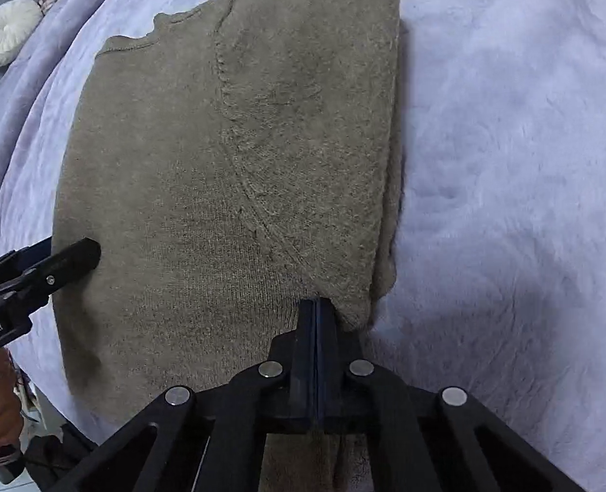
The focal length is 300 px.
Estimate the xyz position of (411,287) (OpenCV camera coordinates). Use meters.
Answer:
(0.040, 0.015, 0.104)

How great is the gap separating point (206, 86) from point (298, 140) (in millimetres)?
71

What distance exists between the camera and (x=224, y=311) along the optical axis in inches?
5.00

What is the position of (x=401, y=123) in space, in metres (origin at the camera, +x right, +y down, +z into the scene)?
(0.041, -0.051, 0.113)

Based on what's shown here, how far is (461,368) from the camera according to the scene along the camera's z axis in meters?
0.092

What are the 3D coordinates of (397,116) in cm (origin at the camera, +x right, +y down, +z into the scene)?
(4.0, -5.5, 11.3)

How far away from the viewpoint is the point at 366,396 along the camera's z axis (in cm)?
7.2

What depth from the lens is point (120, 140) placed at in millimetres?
168

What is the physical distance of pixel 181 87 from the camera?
6.02 inches

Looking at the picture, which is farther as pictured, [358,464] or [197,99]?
[197,99]

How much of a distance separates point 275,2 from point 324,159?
108mm

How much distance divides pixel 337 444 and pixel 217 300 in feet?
0.267

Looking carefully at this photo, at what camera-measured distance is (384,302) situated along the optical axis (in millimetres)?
108

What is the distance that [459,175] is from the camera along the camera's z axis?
0.102 m

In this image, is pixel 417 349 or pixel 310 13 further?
pixel 310 13

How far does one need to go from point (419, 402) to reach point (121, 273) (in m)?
0.164

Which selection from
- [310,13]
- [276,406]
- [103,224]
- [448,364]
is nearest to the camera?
[276,406]

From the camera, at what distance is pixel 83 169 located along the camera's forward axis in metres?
0.175

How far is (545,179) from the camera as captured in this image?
0.285 ft

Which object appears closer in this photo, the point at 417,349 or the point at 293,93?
the point at 417,349

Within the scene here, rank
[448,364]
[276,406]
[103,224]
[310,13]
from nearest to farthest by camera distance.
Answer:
[276,406], [448,364], [310,13], [103,224]

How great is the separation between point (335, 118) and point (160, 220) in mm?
104

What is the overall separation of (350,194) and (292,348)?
0.060 meters
